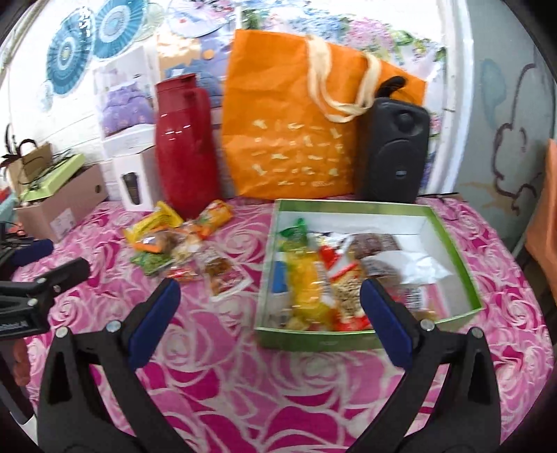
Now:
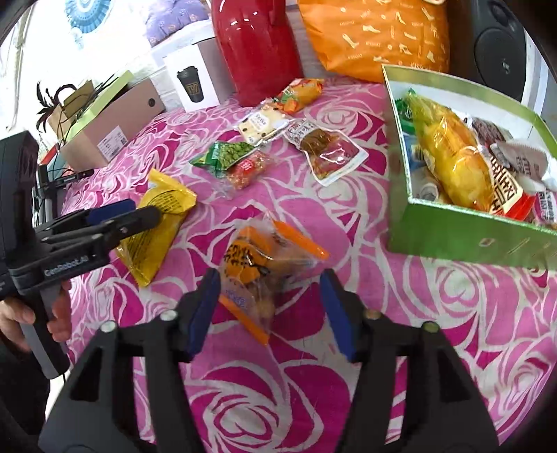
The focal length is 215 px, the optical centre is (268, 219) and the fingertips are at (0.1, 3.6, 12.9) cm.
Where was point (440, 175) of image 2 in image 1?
[294, 301]
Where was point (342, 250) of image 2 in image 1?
[229, 349]
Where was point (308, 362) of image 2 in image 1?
[211, 413]
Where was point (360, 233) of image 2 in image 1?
[242, 337]
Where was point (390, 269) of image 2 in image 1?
[263, 360]
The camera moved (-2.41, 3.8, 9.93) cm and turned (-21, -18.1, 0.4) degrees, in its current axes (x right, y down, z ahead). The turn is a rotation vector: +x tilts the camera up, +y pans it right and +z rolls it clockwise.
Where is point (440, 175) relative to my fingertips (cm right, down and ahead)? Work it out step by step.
In image 1: (294, 301)
Lens distortion: too large to triangulate
Depth by eye ~ 11.1 cm
Right of the camera ~ 11.9 cm
Down from the camera ~ -3.0 cm
Offset = (right, down, depth) - fingertips = (11.9, -3.0, 11.1) - (0.1, 3.6, 12.9) = (11.8, -6.6, -1.8) cm
Between the fingers? no
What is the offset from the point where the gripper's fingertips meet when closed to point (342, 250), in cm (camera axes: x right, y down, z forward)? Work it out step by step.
In image 1: (229, 349)
Lens distortion: too large to triangulate
Depth by eye ~ 15.2 cm
Right of the camera ~ 5.5 cm
Down from the camera ~ 2.3 cm
Offset = (right, down, depth) - fingertips = (5.5, 2.3, 15.2) - (0.1, 3.6, 12.9) = (5.4, -1.3, 2.3) cm
Between the fingers? no
